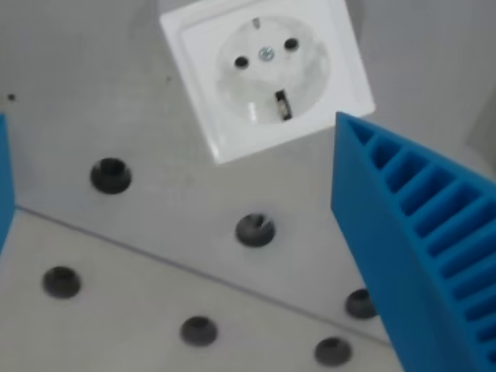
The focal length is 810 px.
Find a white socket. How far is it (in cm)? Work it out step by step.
Pixel: (255, 22)
Edges: (180, 74), (348, 15)
Size in the image = √((348 - 180)² + (74 - 15)²) = 178 px
Real size ≈ 6.1 cm
Depth = focal length · real size / size in the image = 810 · 6.1 / 178 = 27.8 cm
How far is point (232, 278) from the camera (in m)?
0.379
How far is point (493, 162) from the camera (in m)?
0.351
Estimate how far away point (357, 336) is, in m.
0.392
